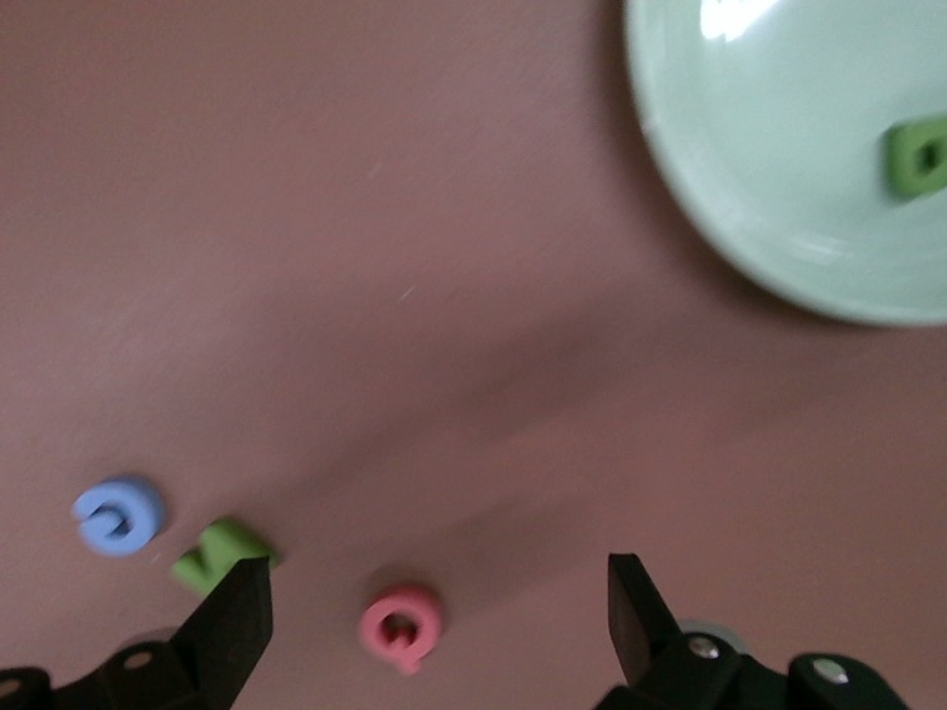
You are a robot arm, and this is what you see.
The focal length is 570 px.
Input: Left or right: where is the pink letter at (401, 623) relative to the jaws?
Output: Left
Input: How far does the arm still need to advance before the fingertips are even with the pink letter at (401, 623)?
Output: About 7.6 centimetres
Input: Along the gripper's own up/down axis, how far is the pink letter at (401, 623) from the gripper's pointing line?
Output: 6.5 centimetres down
